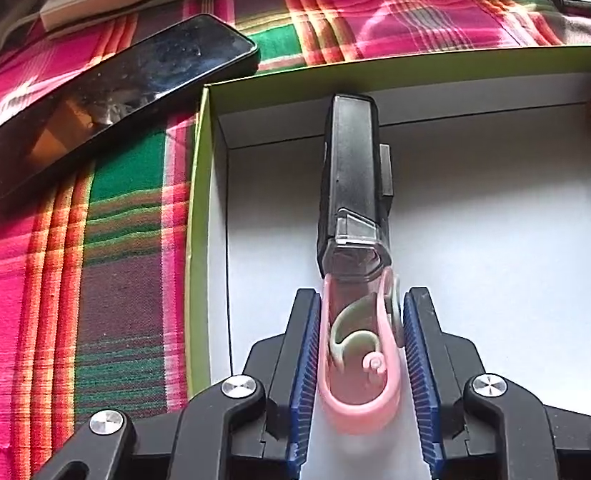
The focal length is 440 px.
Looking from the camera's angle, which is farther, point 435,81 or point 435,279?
point 435,81

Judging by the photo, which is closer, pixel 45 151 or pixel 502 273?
pixel 502 273

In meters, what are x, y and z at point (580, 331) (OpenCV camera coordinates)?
(0.090, 0.033, 0.119)

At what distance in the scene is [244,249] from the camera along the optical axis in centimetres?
15.5

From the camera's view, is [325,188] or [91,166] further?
[91,166]

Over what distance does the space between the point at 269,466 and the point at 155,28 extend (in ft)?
0.95

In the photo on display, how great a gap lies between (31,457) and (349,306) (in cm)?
12.4

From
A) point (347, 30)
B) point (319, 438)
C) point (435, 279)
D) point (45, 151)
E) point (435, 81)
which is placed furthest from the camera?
point (347, 30)

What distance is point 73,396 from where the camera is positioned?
13.3cm

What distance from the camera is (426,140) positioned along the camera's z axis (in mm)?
172

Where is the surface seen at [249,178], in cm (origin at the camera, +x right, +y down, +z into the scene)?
(-1.9, -2.4, 17.3)

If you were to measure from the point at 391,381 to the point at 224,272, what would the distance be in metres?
0.07

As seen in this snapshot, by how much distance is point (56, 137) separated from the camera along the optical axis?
196mm

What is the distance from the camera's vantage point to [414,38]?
21.9 centimetres

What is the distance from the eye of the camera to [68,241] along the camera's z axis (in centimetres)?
17.0

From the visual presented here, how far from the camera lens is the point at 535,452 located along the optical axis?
58 millimetres

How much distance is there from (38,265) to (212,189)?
0.289ft

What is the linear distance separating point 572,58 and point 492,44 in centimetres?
6.8

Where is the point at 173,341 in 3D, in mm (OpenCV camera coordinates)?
(-41, 34, 141)

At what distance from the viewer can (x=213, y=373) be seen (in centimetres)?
11.2

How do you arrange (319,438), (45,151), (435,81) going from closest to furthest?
(319,438)
(435,81)
(45,151)

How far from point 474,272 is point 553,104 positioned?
0.333 feet

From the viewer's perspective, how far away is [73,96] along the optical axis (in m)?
0.21
